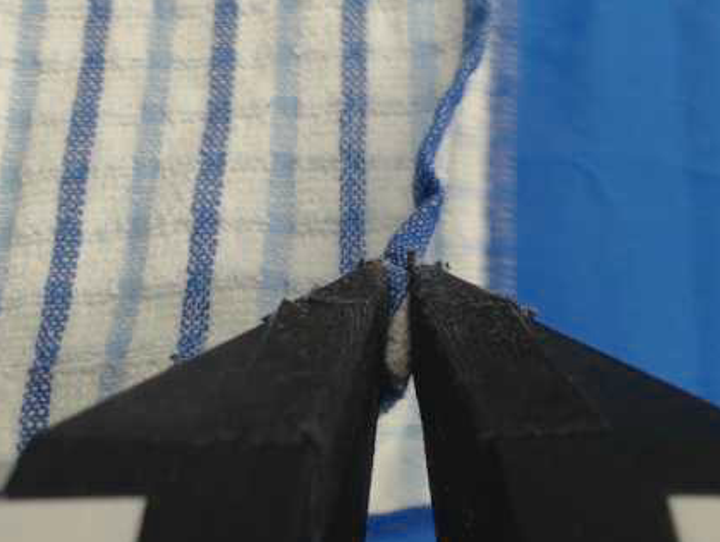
| measured depth of the spot at pixel 81,141 | 8.9 in |
| the spot at pixel 212,246 camera distance | 8.6 in |
| the spot at pixel 621,264 distance from the spot at pixel 19,265 | 5.0 in |
| measured distance the spot at pixel 81,141 to the spot at pixel 212,246 | 1.4 in |
| farther one between the spot at pixel 19,265 and the spot at pixel 545,403 | the spot at pixel 19,265 |
